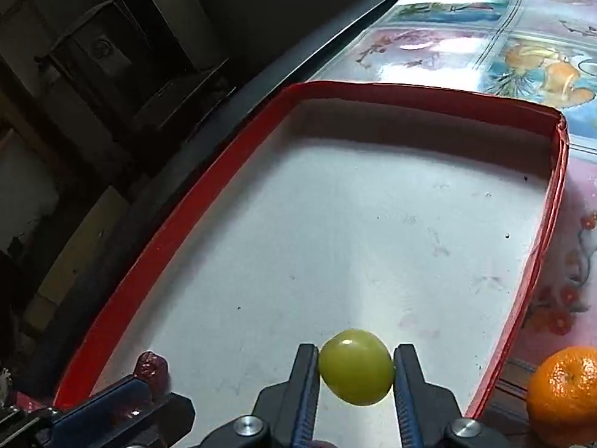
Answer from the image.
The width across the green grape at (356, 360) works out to 0.022 m.
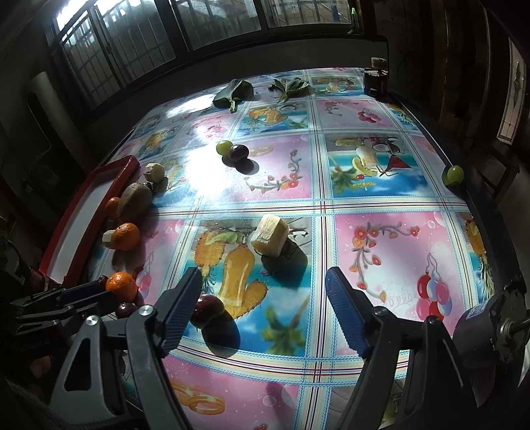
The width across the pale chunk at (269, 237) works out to 0.026 m.
